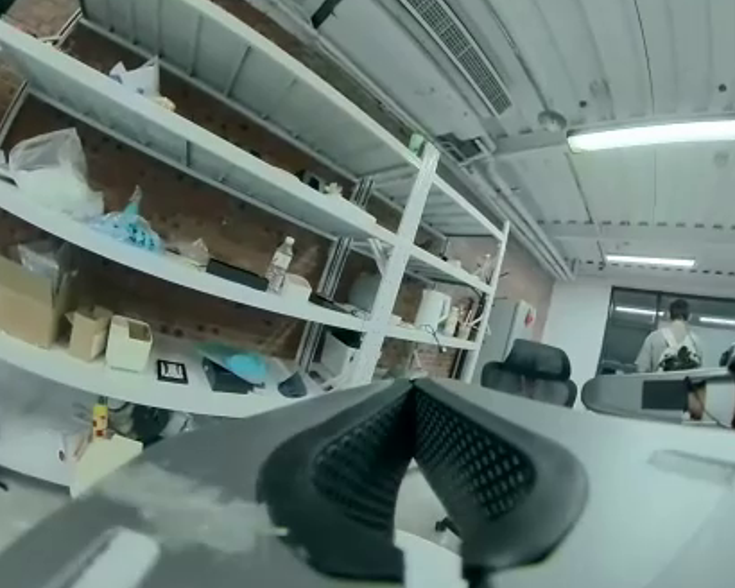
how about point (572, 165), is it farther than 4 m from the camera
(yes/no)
no
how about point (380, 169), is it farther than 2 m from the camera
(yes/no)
no
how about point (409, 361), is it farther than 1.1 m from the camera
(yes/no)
yes
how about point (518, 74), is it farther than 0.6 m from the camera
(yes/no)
yes
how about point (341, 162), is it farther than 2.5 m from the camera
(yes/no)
no
